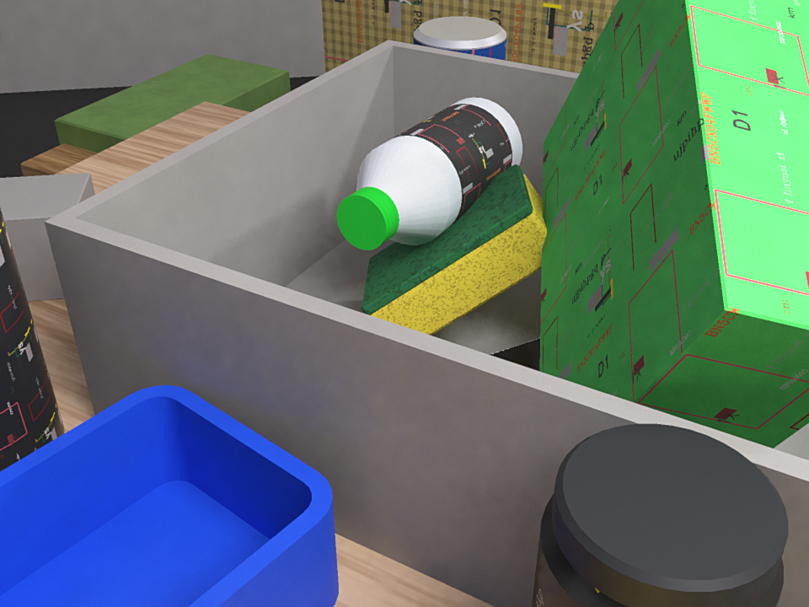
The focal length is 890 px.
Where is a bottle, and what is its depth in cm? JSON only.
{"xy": [429, 174], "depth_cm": 46.7}
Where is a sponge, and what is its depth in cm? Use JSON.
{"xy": [461, 260], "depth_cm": 47.2}
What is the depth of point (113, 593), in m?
0.38
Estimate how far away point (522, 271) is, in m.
0.47
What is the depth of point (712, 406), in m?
0.31
